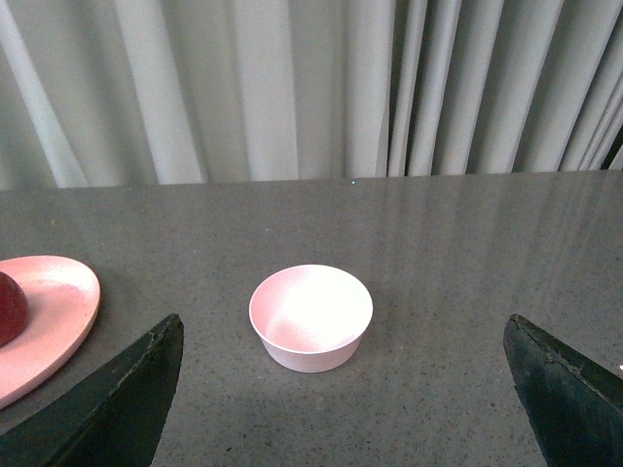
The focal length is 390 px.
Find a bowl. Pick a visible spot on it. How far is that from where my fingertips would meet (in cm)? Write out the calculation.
Where the fingertips would meet: at (342, 325), depth ≈ 10.0 cm
Bowl: at (311, 315), depth ≈ 43.8 cm
Forward = object depth − fingertip depth = 43.8 − 10.0 = 33.8 cm
Right of the fingertips ≈ -0.8 cm
Down from the fingertips ≈ 6.5 cm
Total distance = √(forward² + right² + down²) = √(33.8² + (-0.8)² + 6.5²) = 34.4 cm
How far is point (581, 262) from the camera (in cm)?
51.9
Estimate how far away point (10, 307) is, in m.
0.391
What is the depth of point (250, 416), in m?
0.332
